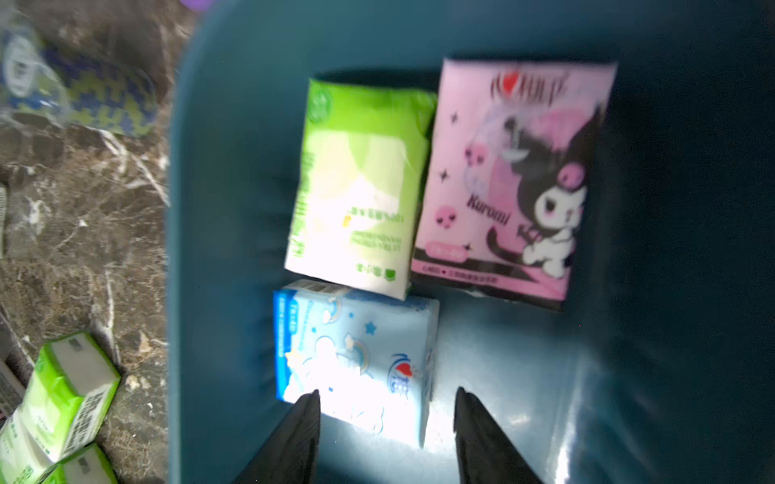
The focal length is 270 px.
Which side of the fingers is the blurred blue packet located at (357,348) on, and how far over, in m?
Left by 0.012 metres.
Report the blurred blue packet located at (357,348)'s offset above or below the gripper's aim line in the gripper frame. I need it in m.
Up by 0.003 metres.
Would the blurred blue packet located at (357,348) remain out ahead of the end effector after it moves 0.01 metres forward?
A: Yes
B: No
A
